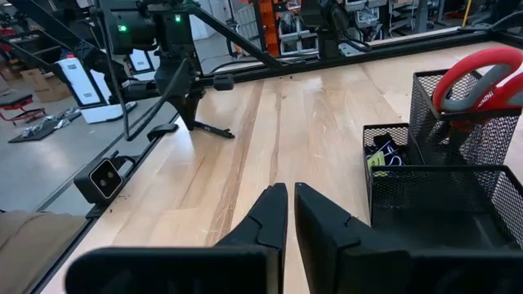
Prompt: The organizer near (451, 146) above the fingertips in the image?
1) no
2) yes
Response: 2

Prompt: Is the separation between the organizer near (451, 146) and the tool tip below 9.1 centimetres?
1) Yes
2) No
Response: 2

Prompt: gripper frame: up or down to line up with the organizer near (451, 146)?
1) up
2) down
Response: 2

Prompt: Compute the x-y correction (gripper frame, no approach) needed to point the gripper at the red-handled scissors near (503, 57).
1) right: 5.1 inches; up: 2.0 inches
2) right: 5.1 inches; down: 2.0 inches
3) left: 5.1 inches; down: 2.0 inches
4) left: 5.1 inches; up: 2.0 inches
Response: 1

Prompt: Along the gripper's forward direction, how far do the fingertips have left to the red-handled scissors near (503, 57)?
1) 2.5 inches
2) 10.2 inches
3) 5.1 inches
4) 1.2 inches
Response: 1

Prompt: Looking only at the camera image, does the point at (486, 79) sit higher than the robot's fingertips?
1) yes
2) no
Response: 1

